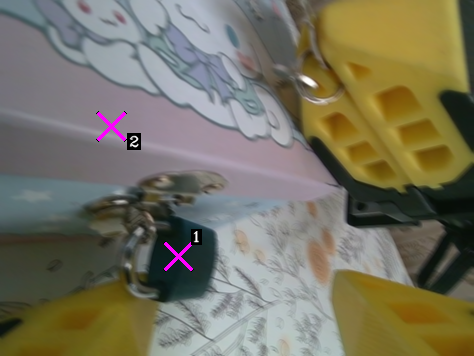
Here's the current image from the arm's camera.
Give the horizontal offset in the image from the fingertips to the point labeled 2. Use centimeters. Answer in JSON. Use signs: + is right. {"right_cm": -2.0}
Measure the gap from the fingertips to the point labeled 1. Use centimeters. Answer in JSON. {"estimate_cm": 2.5}
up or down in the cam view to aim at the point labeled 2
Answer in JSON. {"estimate": "up"}
